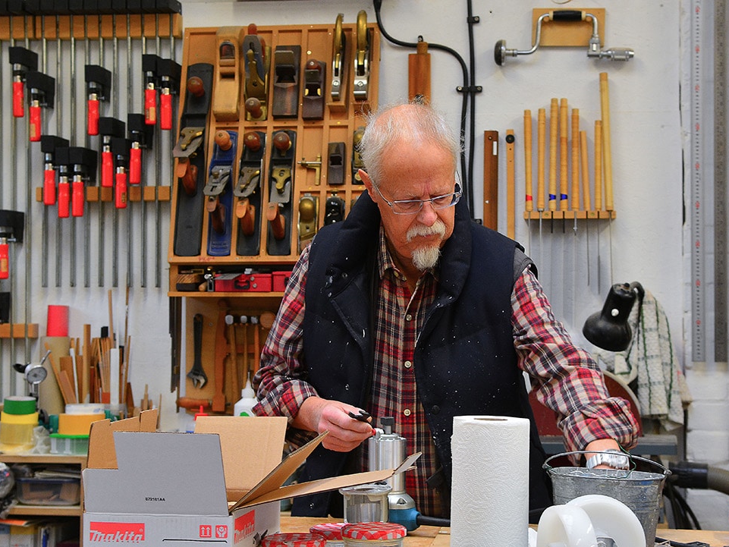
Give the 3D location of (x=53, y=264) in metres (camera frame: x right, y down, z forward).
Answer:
(-1.43, -0.04, 4.06)

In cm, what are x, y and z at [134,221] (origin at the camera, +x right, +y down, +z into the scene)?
(-105, -24, 403)

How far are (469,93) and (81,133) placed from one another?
1791mm

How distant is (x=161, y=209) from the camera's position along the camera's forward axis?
4011 mm

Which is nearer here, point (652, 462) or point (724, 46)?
point (652, 462)

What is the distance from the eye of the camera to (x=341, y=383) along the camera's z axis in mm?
2131

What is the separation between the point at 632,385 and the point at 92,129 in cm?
252

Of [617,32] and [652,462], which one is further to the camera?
[617,32]

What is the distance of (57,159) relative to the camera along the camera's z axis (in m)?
3.85

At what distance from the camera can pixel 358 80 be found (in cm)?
370

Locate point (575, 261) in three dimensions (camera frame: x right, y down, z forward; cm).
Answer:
(91, -5, 381)

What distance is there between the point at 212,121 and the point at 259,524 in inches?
103

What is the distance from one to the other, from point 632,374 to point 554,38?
1495mm

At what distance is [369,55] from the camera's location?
3.79 metres

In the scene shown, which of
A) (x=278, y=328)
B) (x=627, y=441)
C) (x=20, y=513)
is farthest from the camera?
(x=20, y=513)

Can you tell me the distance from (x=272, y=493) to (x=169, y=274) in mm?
2557

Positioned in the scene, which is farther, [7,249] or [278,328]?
[7,249]

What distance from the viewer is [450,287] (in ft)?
6.80

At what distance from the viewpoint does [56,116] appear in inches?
160

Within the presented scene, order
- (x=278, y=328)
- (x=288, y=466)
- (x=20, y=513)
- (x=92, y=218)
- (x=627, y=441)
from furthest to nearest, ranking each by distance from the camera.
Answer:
1. (x=92, y=218)
2. (x=20, y=513)
3. (x=278, y=328)
4. (x=627, y=441)
5. (x=288, y=466)

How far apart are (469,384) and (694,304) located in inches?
79.5

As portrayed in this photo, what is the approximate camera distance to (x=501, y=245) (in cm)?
215

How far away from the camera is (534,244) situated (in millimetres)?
3837
